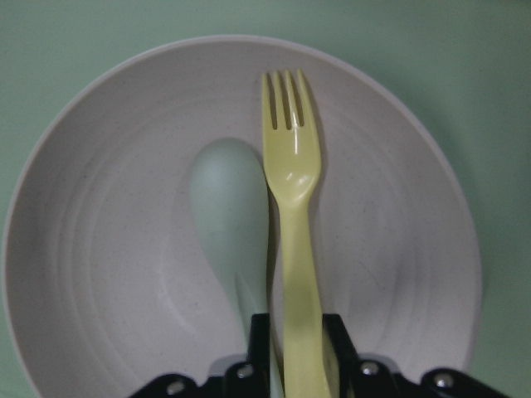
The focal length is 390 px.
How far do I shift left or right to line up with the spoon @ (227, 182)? Left: 2.9 cm
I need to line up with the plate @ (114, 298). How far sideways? Left: 8.5 cm
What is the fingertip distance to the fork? 7.8 cm
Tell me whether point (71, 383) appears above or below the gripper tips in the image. Below
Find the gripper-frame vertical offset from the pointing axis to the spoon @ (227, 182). Up: 6.5 cm
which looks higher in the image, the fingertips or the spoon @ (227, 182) The spoon @ (227, 182)
